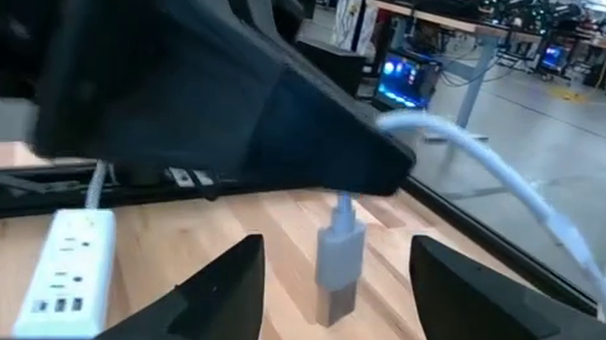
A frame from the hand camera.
Query: How far forward until the jaws are level with the white strip at pixel (65, 272)? Answer in a sentence.
Result: Projected onto the approach axis, the distance from the fingertips to the white strip at pixel (65, 272) comes to 6.5 inches.
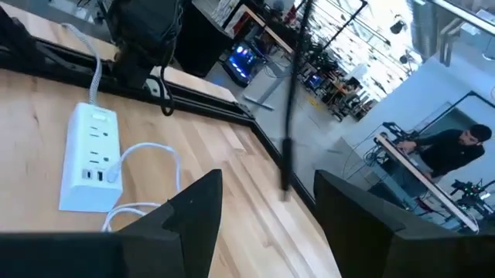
Query: How far forward until the jaws are level with the boxy white power strip at pixel (91, 157)? Answer in a sentence.
Result: Projected onto the approach axis, the distance from the fingertips to the boxy white power strip at pixel (91, 157) comes to 5.6 inches.
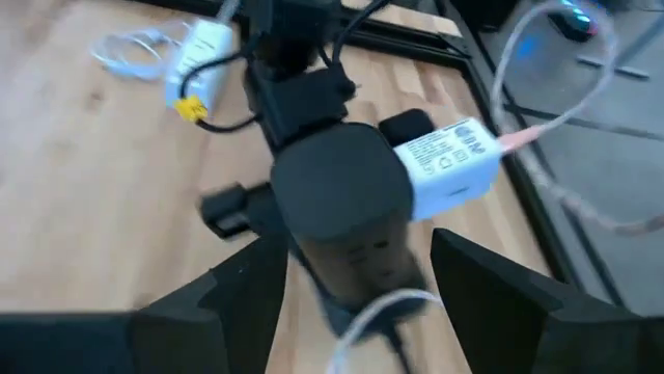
Query: How far forward until the jaws are level with the thin white USB lead at pixel (374, 306)? Answer in a sentence.
Result: Projected onto the approach axis, the distance from the fingertips to the thin white USB lead at pixel (374, 306) comes to 2.9 inches.
